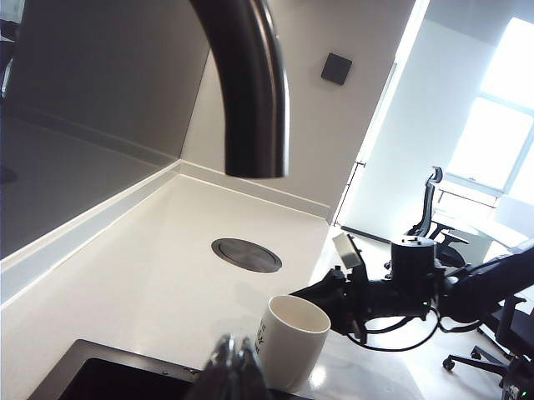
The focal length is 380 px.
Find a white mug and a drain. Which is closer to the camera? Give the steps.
White mug: at (294, 329), depth ≈ 45.3 cm
Drain: at (245, 254), depth ≈ 86.1 cm
Comparison: 45.3 < 86.1
Answer: white mug
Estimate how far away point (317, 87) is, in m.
1.319
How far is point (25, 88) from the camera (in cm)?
41.4
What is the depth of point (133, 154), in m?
0.848
